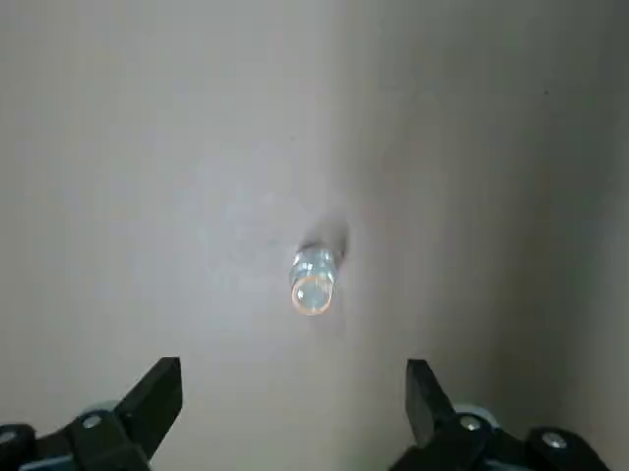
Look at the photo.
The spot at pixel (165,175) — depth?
From the look of it, the spot at pixel (165,175) is 17.9 inches from the camera.
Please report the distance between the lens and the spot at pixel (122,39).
From the look of it, the spot at pixel (122,39) is 16.5 inches from the camera.
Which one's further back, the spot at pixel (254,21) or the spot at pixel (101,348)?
In this photo, of the spot at pixel (254,21) and the spot at pixel (101,348), the more distant one is the spot at pixel (101,348).
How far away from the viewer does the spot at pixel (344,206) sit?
The camera is separated from the spot at pixel (344,206) by 18.3 inches.
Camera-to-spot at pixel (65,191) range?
The depth at the spot at pixel (65,191) is 18.2 inches.
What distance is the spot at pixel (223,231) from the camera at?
Looking through the camera, the spot at pixel (223,231) is about 18.6 inches away.
